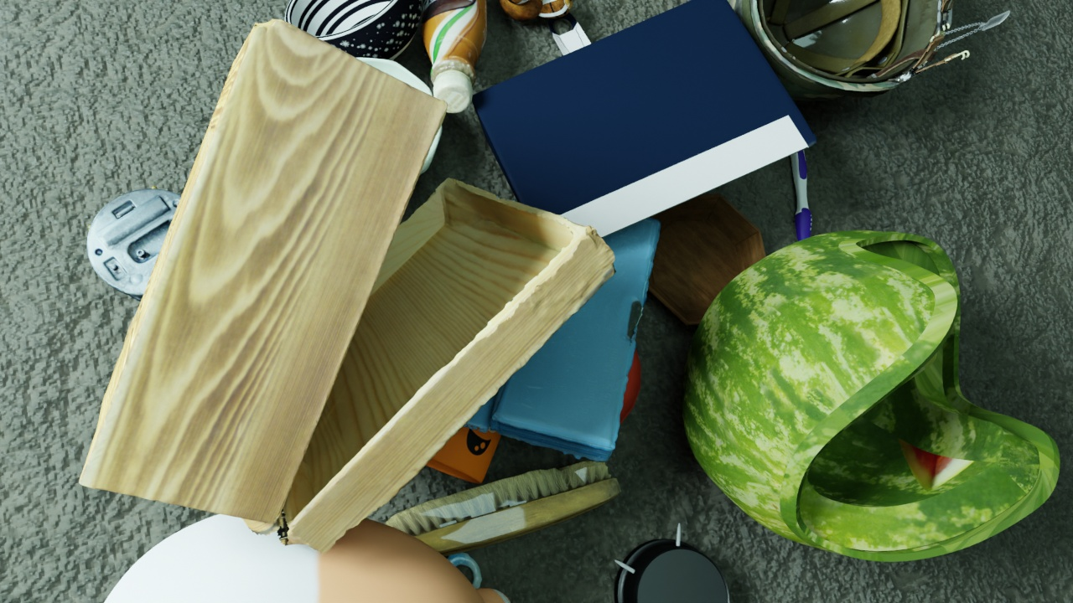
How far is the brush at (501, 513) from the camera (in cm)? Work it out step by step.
Opposite edges: (398, 530), (608, 466)
Physical size across the view ≈ 17.4 cm
Apparent size = √((608 - 398)² + (530 - 466)²) = 220 px
Focal length ≈ 770 px
Depth = focal length · physical size / apparent size = 770 · 17.4 / 220 = 60.9 cm
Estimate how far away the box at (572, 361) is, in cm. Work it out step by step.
Opposite edges: (646, 219), (579, 458)
Physical size across the view ≈ 19.5 cm
Apparent size = √((646 - 579)² + (458 - 219)²) = 248 px
Depth = focal length · physical size / apparent size = 770 · 19.5 / 248 = 60.5 cm
